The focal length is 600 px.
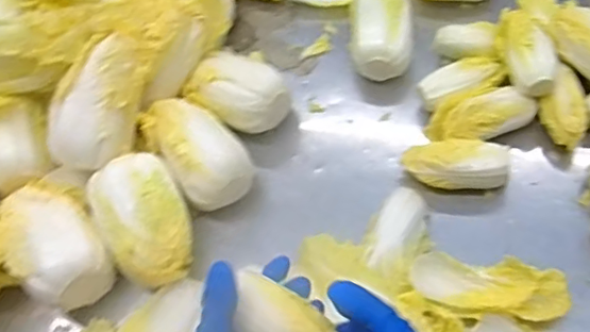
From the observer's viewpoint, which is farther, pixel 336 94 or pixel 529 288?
pixel 336 94

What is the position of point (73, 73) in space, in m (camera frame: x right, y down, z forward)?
(-0.222, -0.097, 0.644)

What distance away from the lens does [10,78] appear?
674mm

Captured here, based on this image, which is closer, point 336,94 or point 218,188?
point 218,188

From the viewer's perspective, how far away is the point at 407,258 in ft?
1.904

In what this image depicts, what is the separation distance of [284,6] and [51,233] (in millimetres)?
406

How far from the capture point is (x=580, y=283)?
22.20 inches

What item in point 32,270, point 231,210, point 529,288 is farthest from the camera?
point 231,210

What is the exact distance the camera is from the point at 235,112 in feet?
2.237

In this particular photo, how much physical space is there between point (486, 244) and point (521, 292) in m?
0.070

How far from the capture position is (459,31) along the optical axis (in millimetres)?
701

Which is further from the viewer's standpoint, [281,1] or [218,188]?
[281,1]

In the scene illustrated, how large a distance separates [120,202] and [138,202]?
1.7cm

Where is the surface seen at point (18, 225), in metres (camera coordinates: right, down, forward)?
(-0.263, 0.053, 0.640)

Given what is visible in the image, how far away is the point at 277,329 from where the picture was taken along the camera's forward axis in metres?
0.396

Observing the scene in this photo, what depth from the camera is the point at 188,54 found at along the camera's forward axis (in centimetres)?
70.2

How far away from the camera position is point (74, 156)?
2.125ft

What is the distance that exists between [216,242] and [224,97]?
0.158m

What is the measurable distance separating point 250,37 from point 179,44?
0.147m

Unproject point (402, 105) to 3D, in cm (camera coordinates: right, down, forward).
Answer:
(13.2, -7.4, 71.4)

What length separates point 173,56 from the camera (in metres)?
0.690

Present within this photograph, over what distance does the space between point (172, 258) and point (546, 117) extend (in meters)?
0.414

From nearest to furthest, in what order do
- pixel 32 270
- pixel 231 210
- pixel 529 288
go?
pixel 529 288
pixel 32 270
pixel 231 210
